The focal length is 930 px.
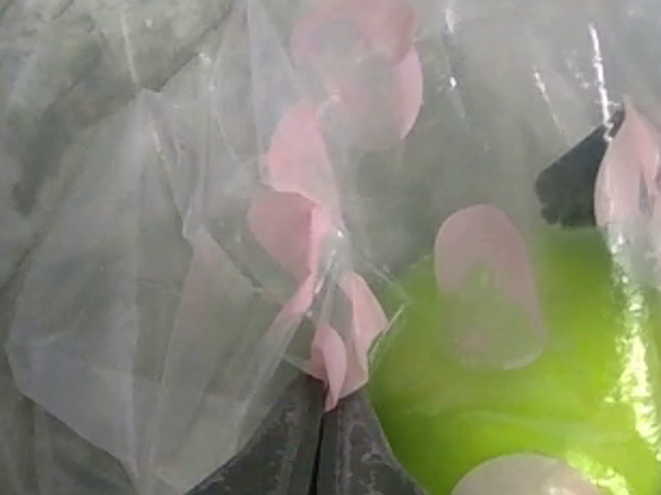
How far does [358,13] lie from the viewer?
6.99 inches

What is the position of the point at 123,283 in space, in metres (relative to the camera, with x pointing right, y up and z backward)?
(-0.034, -0.006, -0.155)

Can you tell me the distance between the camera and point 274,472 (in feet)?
0.33

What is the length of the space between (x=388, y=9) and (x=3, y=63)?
7.3 centimetres

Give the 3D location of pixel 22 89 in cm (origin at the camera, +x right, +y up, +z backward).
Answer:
(-4.7, 2.4, -14.5)

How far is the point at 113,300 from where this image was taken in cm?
15.4

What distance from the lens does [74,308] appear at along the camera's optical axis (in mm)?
150

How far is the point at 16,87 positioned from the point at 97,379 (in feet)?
0.16

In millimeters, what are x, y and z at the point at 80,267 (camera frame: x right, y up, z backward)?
(-40, -3, -151)

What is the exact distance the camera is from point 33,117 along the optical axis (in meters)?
0.15

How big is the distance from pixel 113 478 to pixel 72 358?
0.02m

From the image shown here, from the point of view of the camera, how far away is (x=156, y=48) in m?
0.16

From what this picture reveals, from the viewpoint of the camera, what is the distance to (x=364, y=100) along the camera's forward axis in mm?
176

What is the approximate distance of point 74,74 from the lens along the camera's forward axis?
0.15m

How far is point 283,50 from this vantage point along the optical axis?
171mm

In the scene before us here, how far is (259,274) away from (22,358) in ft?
0.14
